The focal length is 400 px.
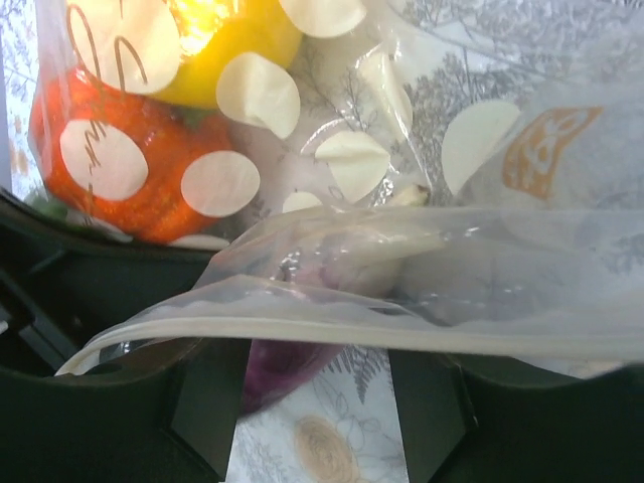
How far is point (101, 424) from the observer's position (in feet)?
0.169

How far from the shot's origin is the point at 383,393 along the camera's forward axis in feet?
0.536

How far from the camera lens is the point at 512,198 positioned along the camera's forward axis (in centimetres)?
11.9

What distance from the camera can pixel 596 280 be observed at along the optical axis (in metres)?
0.109

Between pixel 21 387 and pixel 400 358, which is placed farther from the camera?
pixel 400 358

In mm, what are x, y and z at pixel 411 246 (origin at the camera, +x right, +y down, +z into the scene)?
(30, 0, 133)

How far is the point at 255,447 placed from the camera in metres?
0.231

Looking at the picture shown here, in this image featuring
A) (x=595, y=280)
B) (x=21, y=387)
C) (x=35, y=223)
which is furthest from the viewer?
(x=35, y=223)

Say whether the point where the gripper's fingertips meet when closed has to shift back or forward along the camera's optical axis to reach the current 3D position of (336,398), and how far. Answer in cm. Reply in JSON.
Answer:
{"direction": "forward", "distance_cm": 3.2}

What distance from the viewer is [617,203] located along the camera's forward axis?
0.339ft

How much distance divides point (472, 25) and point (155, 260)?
0.137m

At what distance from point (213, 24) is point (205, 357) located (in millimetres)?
96

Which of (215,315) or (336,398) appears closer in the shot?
(215,315)

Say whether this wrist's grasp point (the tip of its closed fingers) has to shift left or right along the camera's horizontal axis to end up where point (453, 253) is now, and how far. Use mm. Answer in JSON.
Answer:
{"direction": "right", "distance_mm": 45}

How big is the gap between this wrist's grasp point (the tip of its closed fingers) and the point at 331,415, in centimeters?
7.1

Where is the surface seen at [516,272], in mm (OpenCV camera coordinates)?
(60, 8, 122)

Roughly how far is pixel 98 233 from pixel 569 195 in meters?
0.162

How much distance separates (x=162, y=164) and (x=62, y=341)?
69mm

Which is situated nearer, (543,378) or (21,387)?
(21,387)

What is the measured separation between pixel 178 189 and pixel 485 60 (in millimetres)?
110

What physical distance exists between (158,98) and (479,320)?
0.422 feet

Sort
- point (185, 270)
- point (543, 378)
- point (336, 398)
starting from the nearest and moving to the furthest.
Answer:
point (543, 378) < point (185, 270) < point (336, 398)

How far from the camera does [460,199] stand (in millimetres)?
129

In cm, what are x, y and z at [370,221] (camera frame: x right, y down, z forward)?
(1.7, -0.8, 13.9)

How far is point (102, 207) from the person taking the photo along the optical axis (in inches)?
5.74

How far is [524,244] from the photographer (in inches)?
4.70

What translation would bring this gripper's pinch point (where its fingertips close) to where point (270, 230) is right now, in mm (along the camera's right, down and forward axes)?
(-19, -25, 9)
